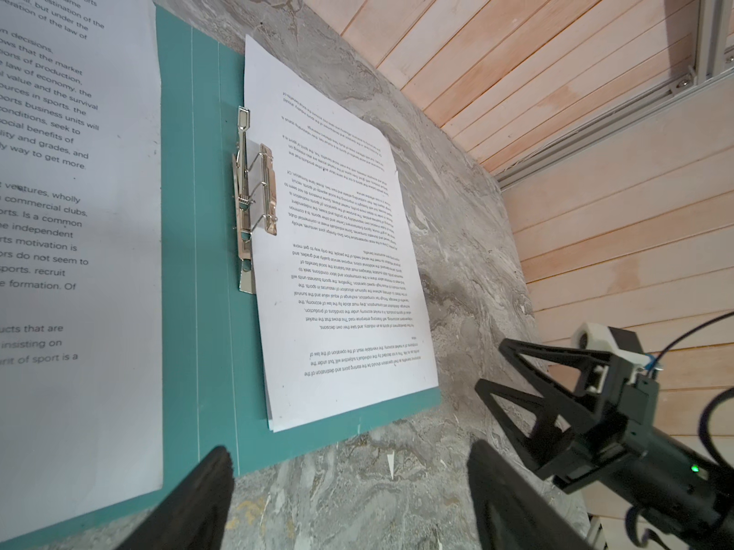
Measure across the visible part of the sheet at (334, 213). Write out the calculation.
True size ≈ 30.7 cm
Endpoints: (322, 94), (354, 409)
Size in pixels = √((354 - 322)² + (409 - 94)²) = 317 px
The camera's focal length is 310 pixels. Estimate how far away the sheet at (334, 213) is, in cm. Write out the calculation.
Distance from the camera = focal length × true size / size in pixels = 310 × 30.7 / 317 = 30.0 cm
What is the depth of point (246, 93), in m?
0.26
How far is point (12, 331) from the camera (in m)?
0.13
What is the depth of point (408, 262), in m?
0.37
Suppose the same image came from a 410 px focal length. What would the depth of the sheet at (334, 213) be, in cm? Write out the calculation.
Distance from the camera = focal length × true size / size in pixels = 410 × 30.7 / 317 = 39.7 cm
